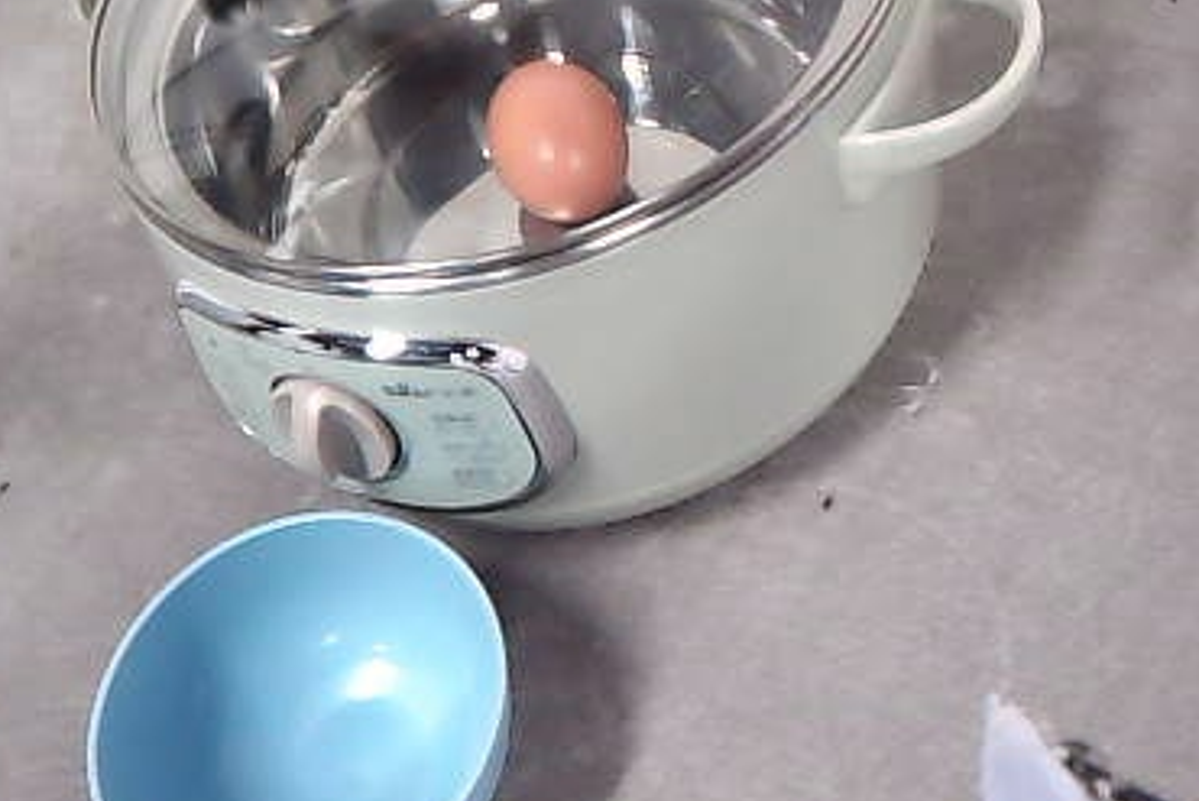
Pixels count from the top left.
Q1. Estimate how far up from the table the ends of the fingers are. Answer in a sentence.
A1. I'd estimate 27.0 cm.

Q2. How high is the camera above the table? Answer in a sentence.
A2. The camera is at 39.3 cm.

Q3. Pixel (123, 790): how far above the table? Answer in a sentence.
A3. It's 3.5 cm up.

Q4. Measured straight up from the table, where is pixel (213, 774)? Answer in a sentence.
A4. It's 1.7 cm up.

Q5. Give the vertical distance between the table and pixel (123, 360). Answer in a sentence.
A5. Its height is 0.0 cm.

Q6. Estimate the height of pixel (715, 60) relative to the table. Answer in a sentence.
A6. It's 4.9 cm up.

